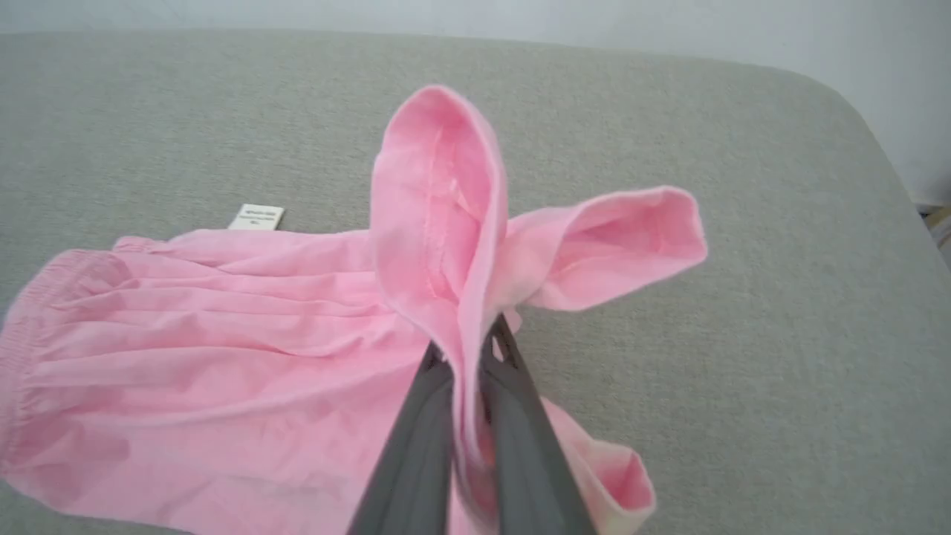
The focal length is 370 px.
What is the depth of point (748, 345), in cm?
20.7
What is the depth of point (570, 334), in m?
0.204
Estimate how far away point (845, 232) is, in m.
0.254
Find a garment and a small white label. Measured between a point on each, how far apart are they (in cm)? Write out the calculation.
Garment: pixel (212, 348), depth ~ 17.3 cm
Small white label: pixel (258, 218), depth ~ 22.8 cm
Offset across the image ~ 7.0 cm
Depth offset = 22.8 - 17.3 = 5.5 cm
Total distance = sqrt(offset across the image**2 + depth offset**2) = sqrt(7.0**2 + 5.5**2) = 8.9 cm
